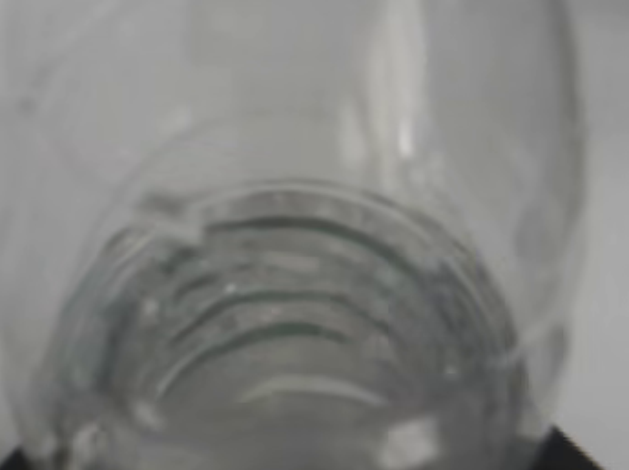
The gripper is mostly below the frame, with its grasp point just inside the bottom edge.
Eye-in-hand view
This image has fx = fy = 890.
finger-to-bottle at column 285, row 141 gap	156 millimeters
